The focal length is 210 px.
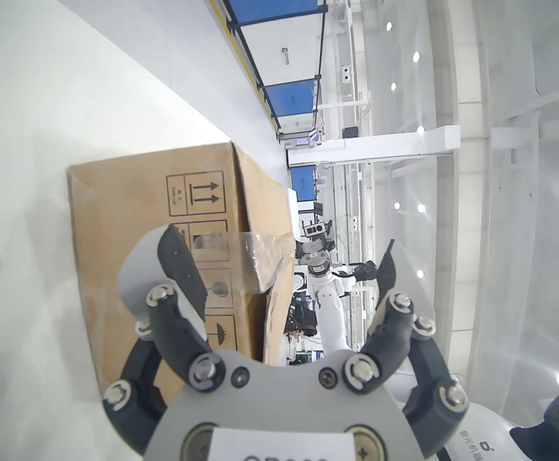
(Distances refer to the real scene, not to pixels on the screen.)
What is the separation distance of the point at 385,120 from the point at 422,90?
1.352m

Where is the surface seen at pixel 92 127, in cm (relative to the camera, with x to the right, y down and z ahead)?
(-19.9, -10.6, 20.1)

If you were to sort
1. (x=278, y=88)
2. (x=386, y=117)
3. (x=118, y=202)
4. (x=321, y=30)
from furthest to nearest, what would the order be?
(x=386, y=117) → (x=278, y=88) → (x=321, y=30) → (x=118, y=202)

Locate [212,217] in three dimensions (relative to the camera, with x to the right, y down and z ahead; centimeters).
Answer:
(-5.4, -1.0, 15.5)

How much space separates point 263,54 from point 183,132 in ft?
10.633

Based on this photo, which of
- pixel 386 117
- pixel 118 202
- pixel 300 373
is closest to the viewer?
pixel 300 373

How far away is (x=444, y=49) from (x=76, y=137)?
29.011ft

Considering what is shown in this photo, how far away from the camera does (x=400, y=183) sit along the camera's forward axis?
284.09 inches

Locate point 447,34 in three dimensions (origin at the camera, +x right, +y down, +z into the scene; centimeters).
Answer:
(453.5, -551.1, 519.3)

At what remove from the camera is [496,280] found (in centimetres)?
554.9

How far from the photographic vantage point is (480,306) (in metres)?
5.926

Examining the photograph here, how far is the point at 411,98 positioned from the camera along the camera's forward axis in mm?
6437

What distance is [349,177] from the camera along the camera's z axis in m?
7.724

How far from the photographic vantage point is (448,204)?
6.465 metres

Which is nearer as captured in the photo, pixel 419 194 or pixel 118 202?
pixel 118 202

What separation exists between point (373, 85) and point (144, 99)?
8.303 m

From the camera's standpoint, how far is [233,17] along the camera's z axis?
2.110 metres

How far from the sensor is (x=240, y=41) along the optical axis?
2.492 metres

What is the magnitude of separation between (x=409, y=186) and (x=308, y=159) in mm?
3628

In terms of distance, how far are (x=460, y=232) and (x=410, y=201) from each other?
177.6 cm

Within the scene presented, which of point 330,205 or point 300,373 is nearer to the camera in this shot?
point 300,373

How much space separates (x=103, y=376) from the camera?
7.04 inches

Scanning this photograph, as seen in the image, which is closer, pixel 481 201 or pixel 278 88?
pixel 278 88
